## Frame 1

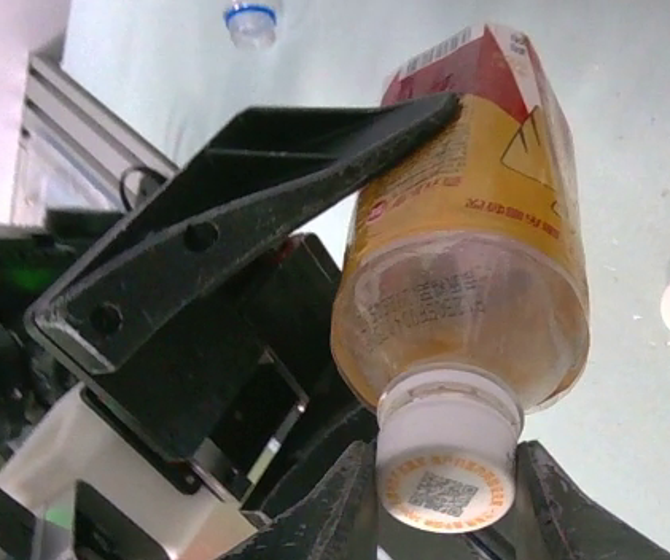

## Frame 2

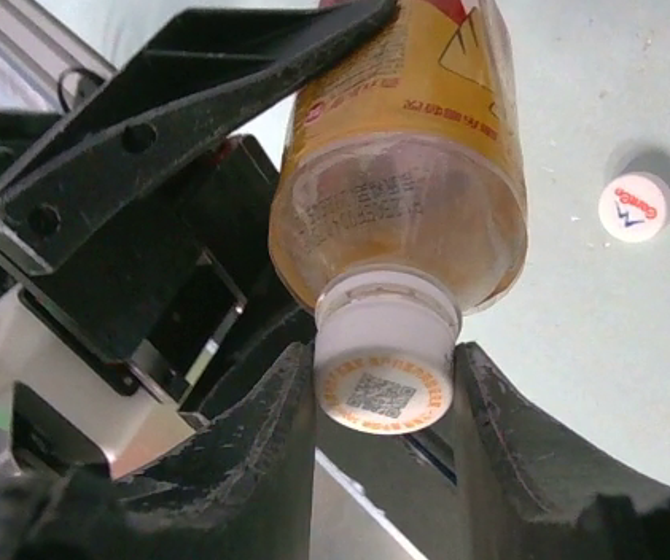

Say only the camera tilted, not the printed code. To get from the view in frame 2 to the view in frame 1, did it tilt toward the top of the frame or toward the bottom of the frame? Toward the top of the frame.
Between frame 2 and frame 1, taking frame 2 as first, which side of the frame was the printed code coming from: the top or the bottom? The top.
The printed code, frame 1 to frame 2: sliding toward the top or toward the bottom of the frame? Toward the top.
